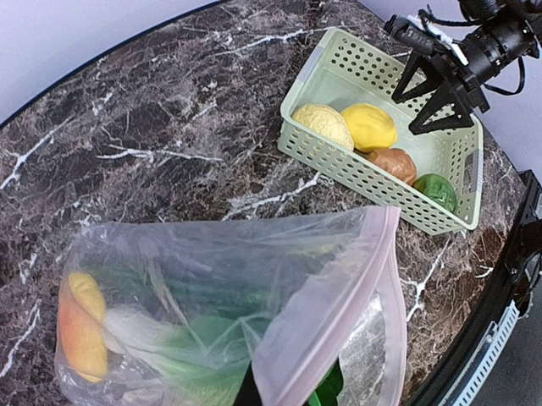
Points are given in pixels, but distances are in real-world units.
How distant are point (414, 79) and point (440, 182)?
0.547 ft

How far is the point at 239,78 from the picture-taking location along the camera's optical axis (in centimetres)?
41.0

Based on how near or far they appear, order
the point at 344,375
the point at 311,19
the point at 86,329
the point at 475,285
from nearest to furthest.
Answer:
the point at 86,329, the point at 344,375, the point at 475,285, the point at 311,19

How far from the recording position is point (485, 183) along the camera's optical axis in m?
0.45

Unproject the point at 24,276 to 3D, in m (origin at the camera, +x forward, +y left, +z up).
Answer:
(0.275, 0.304, -0.092)

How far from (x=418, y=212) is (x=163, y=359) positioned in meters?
0.34

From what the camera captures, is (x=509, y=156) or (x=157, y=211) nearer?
(x=157, y=211)

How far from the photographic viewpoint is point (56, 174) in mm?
320

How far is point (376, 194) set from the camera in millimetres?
360

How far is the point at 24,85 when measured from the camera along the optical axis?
0.33 metres

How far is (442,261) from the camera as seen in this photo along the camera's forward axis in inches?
14.92

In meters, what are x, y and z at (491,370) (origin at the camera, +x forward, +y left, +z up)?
(0.336, -0.395, -0.289)

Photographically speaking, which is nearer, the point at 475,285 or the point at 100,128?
the point at 100,128

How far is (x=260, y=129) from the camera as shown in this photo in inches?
15.32

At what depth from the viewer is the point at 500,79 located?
453 millimetres

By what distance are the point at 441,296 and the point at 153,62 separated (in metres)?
0.57

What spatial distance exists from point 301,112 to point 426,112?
0.15m

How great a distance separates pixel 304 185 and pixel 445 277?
261 mm

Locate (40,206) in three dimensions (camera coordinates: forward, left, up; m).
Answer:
(0.304, 0.294, -0.003)

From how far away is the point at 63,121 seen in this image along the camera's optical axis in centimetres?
34.2

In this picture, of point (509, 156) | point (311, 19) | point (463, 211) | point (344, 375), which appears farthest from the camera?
point (509, 156)

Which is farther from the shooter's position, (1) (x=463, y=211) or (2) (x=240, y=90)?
(2) (x=240, y=90)

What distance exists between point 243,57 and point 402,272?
1.327 feet
